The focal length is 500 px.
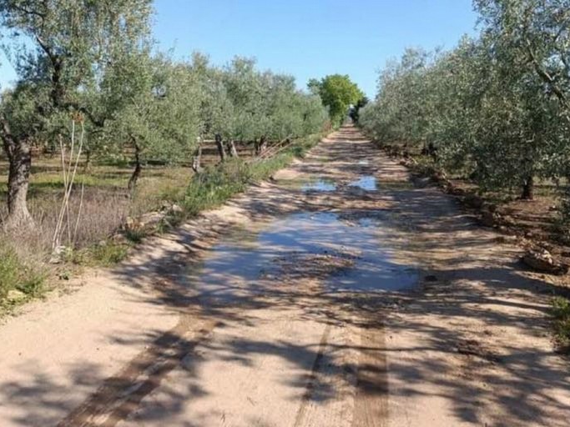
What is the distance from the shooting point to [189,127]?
18913 millimetres

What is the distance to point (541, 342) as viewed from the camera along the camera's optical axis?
20.3 ft

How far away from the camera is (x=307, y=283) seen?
901 centimetres

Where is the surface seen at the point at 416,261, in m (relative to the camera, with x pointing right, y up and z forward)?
(2.82, -1.03, 10.70)

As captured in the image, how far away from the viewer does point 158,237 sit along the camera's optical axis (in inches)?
441

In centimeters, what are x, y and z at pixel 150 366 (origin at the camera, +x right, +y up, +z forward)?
(-147, -167, 550)

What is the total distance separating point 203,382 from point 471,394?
271cm

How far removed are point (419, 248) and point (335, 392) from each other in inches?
292

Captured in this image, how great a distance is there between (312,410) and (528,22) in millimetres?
9974

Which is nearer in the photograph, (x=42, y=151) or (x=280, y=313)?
(x=280, y=313)

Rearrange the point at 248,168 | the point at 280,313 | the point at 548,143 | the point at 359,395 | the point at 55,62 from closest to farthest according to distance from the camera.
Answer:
1. the point at 359,395
2. the point at 280,313
3. the point at 548,143
4. the point at 55,62
5. the point at 248,168

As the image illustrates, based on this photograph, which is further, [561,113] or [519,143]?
[519,143]

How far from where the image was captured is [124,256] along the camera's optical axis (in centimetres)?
940

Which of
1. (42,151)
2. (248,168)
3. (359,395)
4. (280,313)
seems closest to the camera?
(359,395)

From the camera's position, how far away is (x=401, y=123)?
36.4 meters

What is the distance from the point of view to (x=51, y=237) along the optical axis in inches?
353

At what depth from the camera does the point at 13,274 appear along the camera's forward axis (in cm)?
684

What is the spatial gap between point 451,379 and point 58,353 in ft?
14.2

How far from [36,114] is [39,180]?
15358 mm

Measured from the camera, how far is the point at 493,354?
233 inches

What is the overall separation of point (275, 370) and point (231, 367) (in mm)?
491

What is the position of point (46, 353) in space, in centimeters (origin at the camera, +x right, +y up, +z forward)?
(-265, -155, 561)

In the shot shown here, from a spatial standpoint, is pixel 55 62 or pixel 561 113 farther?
pixel 55 62
